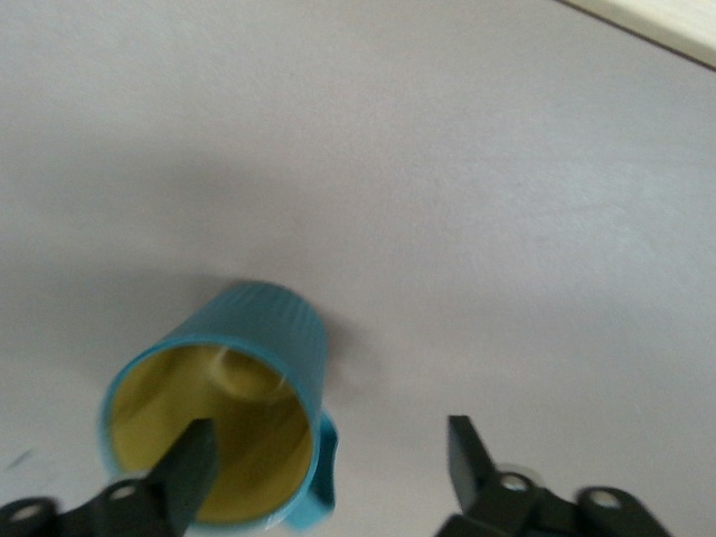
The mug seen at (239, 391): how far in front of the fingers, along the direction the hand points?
0.083 metres
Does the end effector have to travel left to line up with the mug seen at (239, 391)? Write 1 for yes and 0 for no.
1
